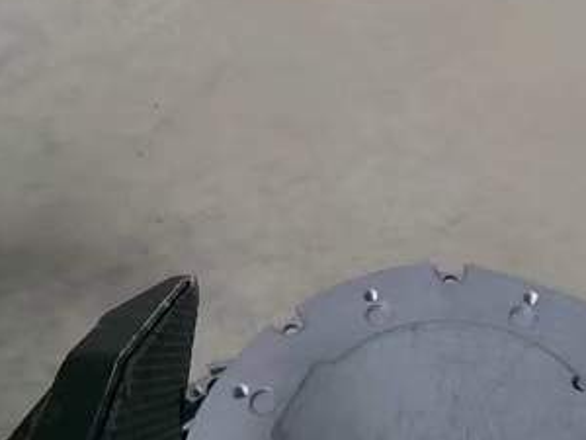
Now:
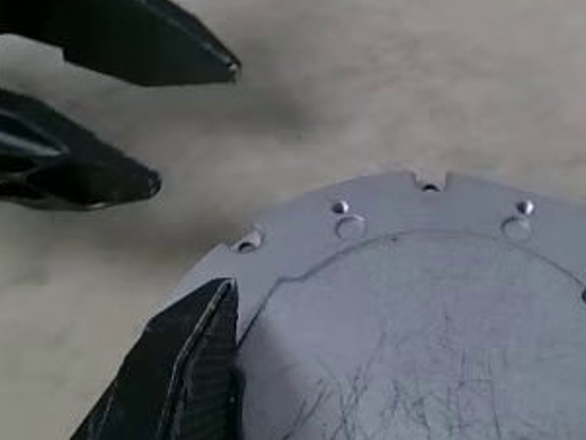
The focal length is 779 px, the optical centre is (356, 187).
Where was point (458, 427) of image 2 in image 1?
moved
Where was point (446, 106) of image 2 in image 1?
hidden
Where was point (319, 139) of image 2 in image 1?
hidden
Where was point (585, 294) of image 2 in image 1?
moved
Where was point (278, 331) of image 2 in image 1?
moved
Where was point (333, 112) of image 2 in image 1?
hidden
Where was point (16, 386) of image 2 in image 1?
out of view
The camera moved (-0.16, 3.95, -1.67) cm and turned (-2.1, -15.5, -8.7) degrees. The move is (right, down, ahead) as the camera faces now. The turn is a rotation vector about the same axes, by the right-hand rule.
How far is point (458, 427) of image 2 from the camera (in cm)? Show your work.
In image 1: it moved, so can't triangulate
Depth: about 9.3 cm
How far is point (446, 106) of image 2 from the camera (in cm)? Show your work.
In image 1: hidden, so can't triangulate
Depth: about 19.3 cm
